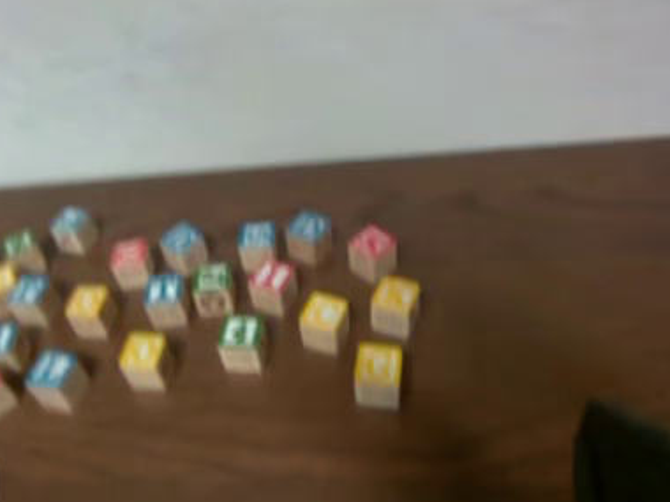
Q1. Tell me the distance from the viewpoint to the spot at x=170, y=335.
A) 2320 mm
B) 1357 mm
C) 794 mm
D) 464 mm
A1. D

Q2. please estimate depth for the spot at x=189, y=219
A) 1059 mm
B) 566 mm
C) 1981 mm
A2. B

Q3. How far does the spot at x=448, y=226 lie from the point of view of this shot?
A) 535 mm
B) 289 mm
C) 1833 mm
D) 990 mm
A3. A

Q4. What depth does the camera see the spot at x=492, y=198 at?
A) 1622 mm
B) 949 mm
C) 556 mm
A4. C

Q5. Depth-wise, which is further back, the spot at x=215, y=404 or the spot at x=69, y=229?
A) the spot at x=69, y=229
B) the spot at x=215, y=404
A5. A

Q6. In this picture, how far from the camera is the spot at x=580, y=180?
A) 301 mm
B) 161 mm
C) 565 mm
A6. C

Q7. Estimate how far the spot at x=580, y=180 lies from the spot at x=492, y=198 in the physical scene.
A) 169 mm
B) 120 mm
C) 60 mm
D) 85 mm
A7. D

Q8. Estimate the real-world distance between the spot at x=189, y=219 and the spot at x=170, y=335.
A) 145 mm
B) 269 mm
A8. A

